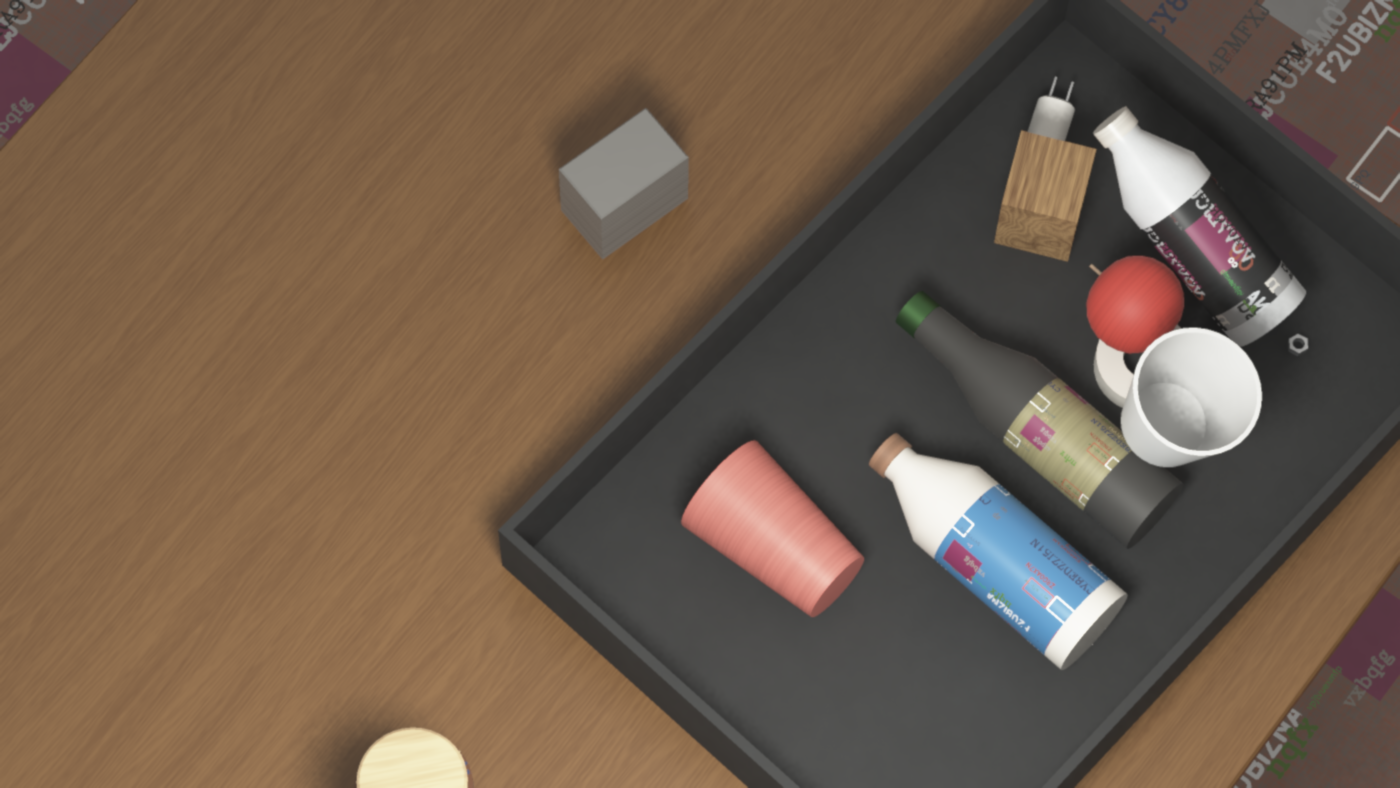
(1) Would you say the bottle near (1047, 425) lies more than 2 m from where the camera is? Return JSON.
Solution: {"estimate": true}
(2) Is the camera more than 2.9 m away from the surface at (1213, 68)? Return JSON.
Solution: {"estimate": true}
(3) Tell me the distance from the camera to the cup near (1190, 398). Measure in metres. Return JSON.
Solution: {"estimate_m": 2.82}
(4) Work out how far the block near (1044, 195) is from the camera's viewpoint. Measure in metres. Return JSON.
Solution: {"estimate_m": 2.87}
(5) From this vantage point, how far off is the surface at (608, 654)? Measure in metres. Return JSON.
Solution: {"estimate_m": 2.80}
(6) Distance of the surface at (899, 332) from the lens? Measure in metres. Return JSON.
Solution: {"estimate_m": 2.90}
